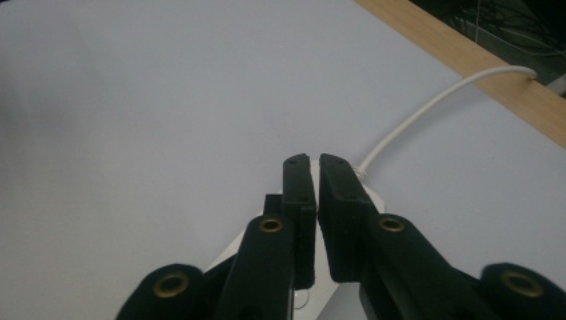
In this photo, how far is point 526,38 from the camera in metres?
1.457

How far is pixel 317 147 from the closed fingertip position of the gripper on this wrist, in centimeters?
15.3

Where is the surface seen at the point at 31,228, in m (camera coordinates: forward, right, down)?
(0.212, -0.185, 0.051)

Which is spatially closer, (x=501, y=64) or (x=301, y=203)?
(x=301, y=203)

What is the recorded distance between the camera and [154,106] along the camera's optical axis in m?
0.279

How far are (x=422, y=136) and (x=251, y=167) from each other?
0.534 feet

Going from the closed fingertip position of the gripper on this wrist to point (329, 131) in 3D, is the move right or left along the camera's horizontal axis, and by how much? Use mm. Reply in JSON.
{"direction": "right", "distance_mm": 35}

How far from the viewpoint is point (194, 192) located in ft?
0.767

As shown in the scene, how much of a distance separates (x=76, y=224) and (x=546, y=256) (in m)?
0.355

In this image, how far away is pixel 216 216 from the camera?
224mm

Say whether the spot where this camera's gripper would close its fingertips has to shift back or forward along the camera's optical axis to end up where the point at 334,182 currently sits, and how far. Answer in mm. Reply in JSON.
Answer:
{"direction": "back", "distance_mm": 31}

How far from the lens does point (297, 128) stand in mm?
272

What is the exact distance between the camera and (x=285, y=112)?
0.282 m

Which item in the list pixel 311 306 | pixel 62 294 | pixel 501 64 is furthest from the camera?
pixel 501 64

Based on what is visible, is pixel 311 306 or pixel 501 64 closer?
pixel 311 306

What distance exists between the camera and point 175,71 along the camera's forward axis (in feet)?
1.001

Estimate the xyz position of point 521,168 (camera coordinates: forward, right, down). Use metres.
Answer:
(0.259, 0.215, 0.008)

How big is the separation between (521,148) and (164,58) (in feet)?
1.210

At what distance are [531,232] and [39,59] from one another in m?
0.489

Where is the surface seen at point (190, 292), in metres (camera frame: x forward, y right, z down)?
(0.052, -0.017, 0.024)

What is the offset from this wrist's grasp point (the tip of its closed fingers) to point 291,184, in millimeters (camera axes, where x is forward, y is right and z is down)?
(-29, -6, 1)

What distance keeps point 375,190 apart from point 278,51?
19.1 cm

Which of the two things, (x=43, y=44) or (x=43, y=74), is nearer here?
(x=43, y=74)

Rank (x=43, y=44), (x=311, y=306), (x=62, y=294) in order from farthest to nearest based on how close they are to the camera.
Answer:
(x=43, y=44) → (x=62, y=294) → (x=311, y=306)

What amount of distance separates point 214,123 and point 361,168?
13.9cm

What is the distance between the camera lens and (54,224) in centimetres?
21.5

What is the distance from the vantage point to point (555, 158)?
26.6 centimetres
